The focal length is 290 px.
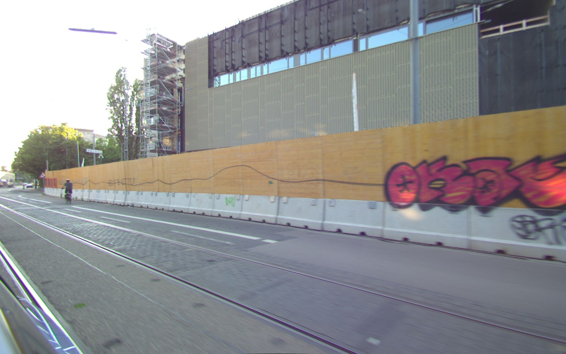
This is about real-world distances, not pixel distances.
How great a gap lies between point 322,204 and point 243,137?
24797 millimetres

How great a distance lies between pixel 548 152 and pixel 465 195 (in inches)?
66.2

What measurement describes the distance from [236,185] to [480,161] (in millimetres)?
8626

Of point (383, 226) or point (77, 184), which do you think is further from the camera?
point (77, 184)

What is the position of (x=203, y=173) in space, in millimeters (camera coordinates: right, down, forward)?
(-3593, -93, 14062)

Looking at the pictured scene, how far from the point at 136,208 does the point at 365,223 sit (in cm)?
1536

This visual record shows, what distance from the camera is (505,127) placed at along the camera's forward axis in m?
6.29

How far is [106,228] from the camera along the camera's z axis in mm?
9816

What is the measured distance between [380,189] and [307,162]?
8.63 feet

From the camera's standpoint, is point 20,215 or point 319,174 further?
point 20,215

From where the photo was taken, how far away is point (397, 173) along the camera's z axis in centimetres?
793

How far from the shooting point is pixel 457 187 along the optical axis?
275 inches

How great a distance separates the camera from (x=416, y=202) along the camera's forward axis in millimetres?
7608

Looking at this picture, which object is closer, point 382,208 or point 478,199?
point 478,199

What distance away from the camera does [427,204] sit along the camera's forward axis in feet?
24.4

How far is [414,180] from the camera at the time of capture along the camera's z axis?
300 inches

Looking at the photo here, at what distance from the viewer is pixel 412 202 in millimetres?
7712

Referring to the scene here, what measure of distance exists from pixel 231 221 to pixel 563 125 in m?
10.3

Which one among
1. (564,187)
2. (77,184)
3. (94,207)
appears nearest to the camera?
(564,187)

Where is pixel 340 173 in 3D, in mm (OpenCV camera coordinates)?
(1921, -59, 9083)

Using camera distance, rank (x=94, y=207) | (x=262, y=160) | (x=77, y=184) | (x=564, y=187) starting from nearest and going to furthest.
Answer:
(x=564, y=187) → (x=262, y=160) → (x=94, y=207) → (x=77, y=184)

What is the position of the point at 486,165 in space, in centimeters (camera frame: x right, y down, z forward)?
(465, -24, 659)

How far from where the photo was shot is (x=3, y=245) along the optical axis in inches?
282
